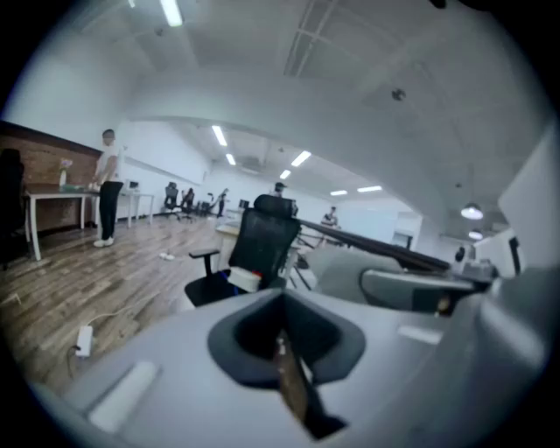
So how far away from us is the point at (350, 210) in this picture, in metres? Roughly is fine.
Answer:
5.95 metres
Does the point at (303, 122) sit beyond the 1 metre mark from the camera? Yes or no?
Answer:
yes
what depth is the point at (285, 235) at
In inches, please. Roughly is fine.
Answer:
39 inches
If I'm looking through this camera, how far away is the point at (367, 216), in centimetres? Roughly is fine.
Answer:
515 centimetres
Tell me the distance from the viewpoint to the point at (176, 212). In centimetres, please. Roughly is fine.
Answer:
410 centimetres
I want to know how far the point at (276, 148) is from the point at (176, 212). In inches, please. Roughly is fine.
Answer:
175 inches
